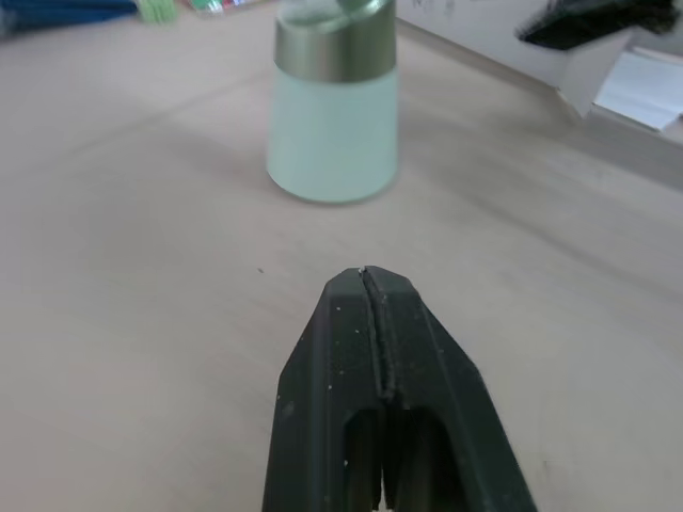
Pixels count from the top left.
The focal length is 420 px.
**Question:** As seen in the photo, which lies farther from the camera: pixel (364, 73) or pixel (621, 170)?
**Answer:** Pixel (621, 170)

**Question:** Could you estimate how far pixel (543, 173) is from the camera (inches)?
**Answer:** About 10.6 inches

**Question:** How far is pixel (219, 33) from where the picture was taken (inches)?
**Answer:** About 15.6 inches

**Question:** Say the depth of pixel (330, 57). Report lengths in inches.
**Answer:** About 7.6 inches

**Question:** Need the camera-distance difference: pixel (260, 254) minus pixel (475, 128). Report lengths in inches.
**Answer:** About -3.9 inches

